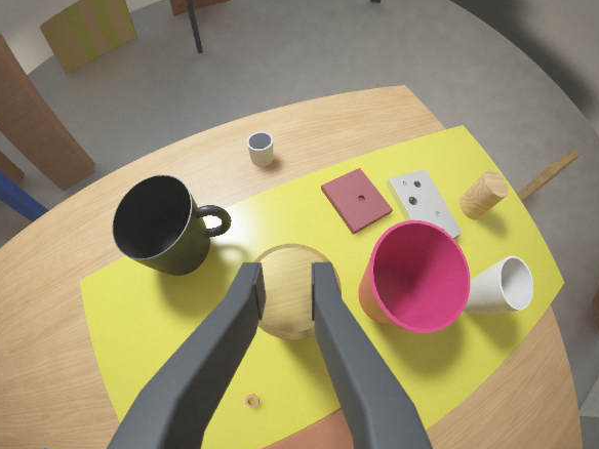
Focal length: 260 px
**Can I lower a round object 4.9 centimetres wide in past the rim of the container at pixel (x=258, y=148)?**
No

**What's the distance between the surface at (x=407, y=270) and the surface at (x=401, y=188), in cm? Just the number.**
10.5

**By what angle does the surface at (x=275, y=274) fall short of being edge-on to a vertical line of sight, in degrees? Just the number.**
90

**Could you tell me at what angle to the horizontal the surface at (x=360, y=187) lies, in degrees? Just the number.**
0

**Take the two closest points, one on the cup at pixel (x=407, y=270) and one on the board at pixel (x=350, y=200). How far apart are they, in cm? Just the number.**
4.3

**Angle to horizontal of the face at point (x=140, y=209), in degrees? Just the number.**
86

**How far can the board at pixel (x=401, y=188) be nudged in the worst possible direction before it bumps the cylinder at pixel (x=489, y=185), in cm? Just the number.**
3.2

